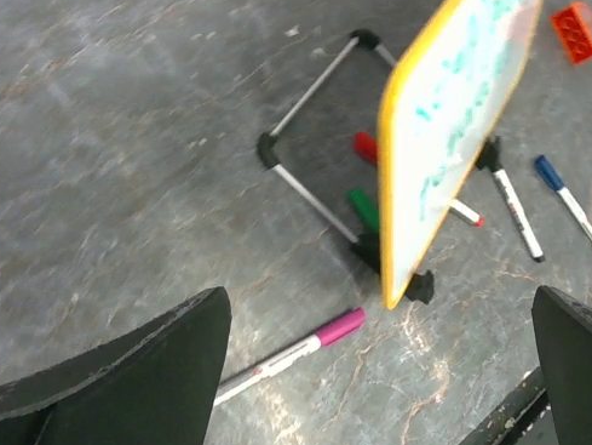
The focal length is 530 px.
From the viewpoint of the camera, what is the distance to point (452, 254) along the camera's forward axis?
43.8cm

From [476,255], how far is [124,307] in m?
0.29

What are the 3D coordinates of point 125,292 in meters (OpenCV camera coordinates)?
(-0.096, 0.041, 0.322)

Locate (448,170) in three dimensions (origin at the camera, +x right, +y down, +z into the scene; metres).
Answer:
(0.108, -0.037, 0.360)

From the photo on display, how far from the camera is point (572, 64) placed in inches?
22.64

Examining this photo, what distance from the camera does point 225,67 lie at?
376 millimetres

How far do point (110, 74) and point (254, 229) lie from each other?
0.420ft

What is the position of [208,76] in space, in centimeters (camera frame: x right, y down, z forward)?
(-5.7, -9.8, 37.0)

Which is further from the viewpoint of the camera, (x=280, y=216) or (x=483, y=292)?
(x=483, y=292)

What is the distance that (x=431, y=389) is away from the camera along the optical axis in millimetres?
403

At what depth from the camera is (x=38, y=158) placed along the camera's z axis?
12.46 inches

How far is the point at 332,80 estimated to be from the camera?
16.33 inches

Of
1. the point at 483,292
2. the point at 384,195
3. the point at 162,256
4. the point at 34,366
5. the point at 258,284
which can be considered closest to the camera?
the point at 384,195

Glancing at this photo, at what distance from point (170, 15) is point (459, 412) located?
36.5 cm

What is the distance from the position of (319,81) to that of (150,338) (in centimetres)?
32.4

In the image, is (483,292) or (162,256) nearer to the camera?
(162,256)

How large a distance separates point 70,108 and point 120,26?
0.210ft

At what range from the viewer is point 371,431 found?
1.224 feet

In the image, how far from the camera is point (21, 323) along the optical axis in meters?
0.30

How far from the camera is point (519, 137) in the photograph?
50.7cm

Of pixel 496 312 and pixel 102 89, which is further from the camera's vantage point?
pixel 496 312

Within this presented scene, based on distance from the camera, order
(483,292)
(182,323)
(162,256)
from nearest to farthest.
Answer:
(182,323) → (162,256) → (483,292)

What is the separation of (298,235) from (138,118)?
4.97 inches
